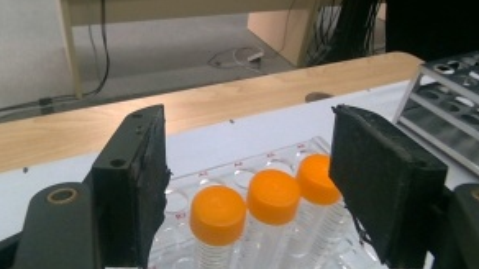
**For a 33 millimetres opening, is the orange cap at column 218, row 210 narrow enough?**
yes

